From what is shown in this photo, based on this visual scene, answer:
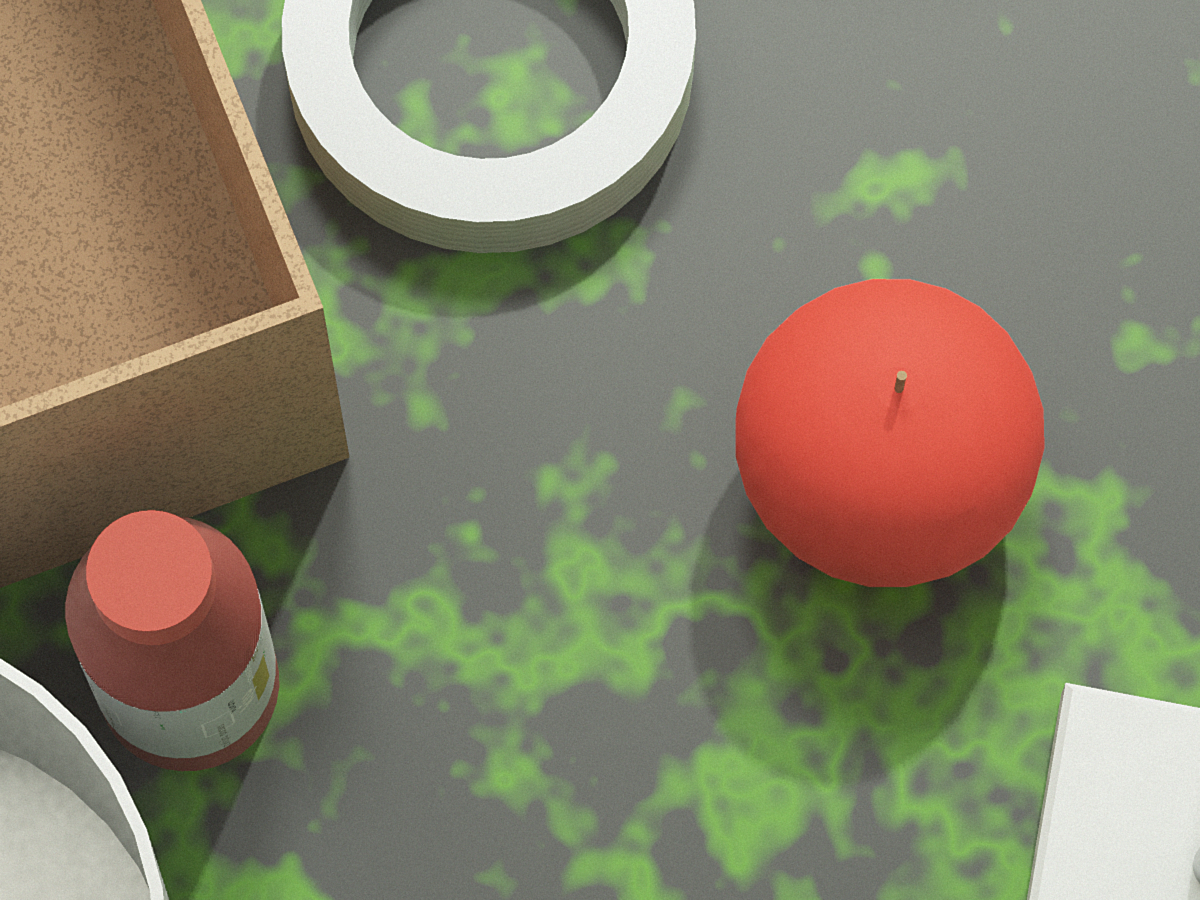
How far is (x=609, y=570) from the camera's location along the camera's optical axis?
1132 millimetres

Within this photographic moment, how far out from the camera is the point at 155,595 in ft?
3.34

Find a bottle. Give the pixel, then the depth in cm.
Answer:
(173, 640), 102.7 cm

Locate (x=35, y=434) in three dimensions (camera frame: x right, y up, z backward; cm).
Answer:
(-13.7, 0.4, -103.2)

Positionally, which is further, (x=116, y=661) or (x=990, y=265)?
(x=990, y=265)

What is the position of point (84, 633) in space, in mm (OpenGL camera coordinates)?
(-126, -45, -1041)

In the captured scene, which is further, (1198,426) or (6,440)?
(1198,426)

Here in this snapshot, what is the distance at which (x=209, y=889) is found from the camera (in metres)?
1.10

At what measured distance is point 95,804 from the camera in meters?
1.09

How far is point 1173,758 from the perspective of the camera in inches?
43.35

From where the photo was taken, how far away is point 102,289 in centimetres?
115.2

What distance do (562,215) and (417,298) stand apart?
0.05m

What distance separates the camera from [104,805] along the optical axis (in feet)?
3.53

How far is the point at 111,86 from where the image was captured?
1.17 meters

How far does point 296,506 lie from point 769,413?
13.8cm

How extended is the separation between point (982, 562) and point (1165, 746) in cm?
7.1

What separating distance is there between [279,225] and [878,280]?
0.539 feet
